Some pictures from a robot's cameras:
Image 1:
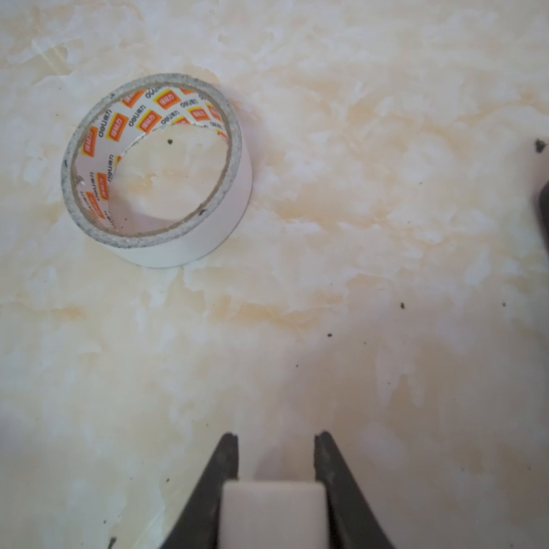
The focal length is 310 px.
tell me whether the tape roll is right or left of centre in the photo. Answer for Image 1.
left
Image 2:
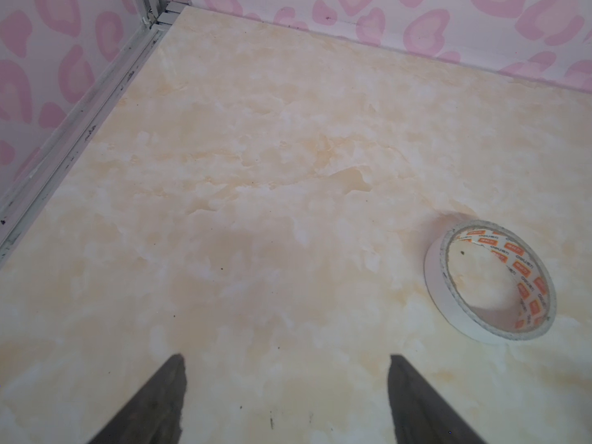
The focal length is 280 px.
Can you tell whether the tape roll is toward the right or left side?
right
